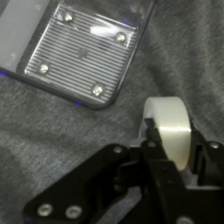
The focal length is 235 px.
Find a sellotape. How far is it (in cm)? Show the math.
Location: (172, 113)
Endpoints: (153, 97), (190, 152)
Span in pixels = √((190 − 153)² + (152 − 97)²) = 66 px
True span ≈ 5.0 cm
Distance = focal length × true span ÷ span in pixels = 235 × 5.0 ÷ 66 = 17.8 cm
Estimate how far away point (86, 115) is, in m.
0.191
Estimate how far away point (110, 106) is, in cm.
19.3
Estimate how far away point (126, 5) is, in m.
0.204
